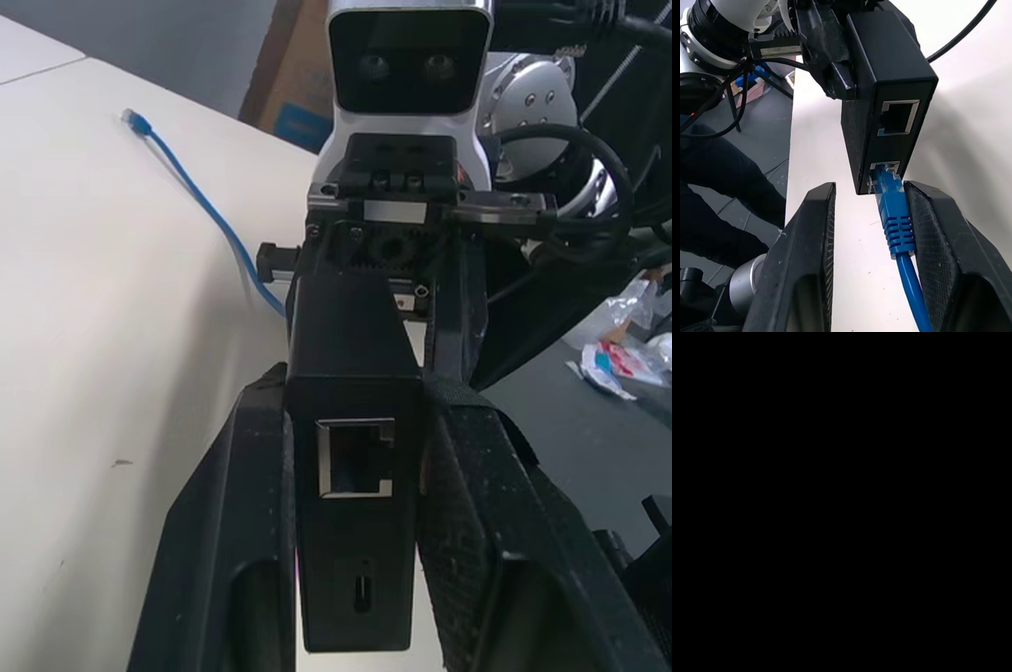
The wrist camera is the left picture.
Euclidean pixel [230, 252]–the box at [355, 350]: 29 cm
depth to the box at [355, 350]: 8 cm
pixel [537, 185] camera distance: 28 cm
pixel [259, 315] depth from viewpoint: 32 cm
sensor-to-pixel [493, 609] distance: 6 cm
distance camera to pixel [576, 181]: 28 cm
